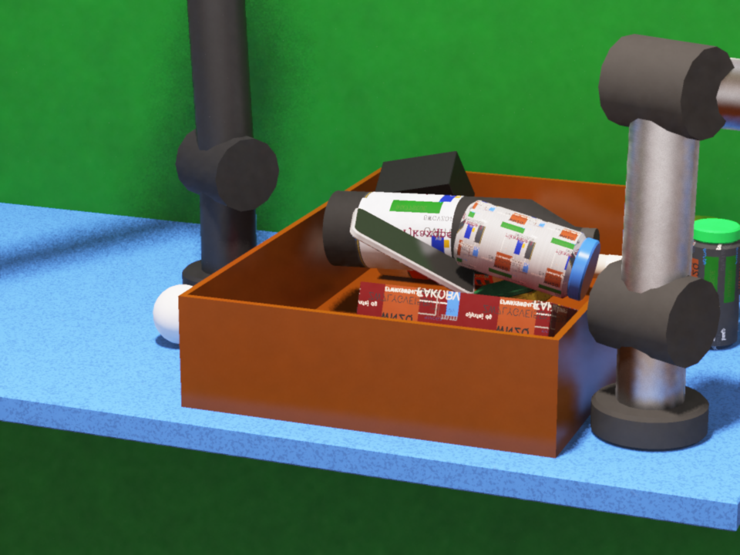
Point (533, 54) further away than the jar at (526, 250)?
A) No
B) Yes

B

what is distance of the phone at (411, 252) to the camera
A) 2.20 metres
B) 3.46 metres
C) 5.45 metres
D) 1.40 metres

A

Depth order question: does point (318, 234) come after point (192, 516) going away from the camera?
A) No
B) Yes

A

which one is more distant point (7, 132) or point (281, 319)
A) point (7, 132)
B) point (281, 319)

A

